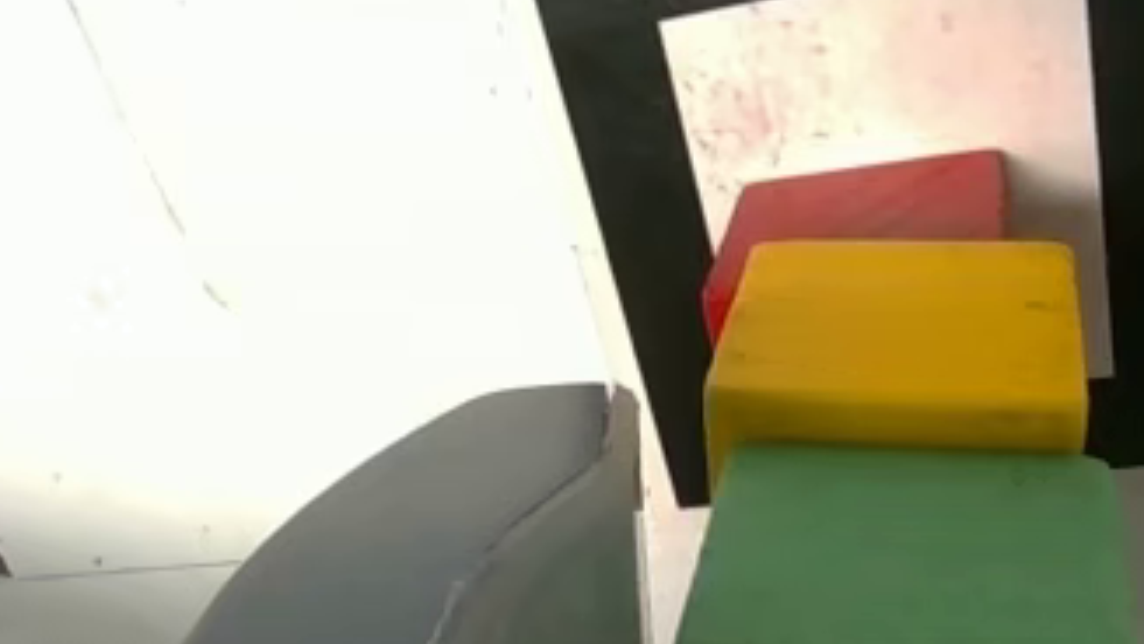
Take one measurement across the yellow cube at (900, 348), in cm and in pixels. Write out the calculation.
Actual size ≈ 4.0 cm
Edge pixels: (711, 365), (1077, 333)
Size in pixels = √((1077 − 711)² + (365 − 333)²) = 367 px
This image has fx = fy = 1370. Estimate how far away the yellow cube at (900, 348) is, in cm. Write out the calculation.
Depth = focal length × actual size / size in pixels = 1370 × 4.0 / 367 = 14.9 cm
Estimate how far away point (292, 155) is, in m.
0.23
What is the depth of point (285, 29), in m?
0.22
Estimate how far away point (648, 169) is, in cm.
22.2
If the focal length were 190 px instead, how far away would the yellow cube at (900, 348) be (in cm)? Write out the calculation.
Depth = focal length × actual size / size in pixels = 190 × 4.0 / 367 = 2.1 cm
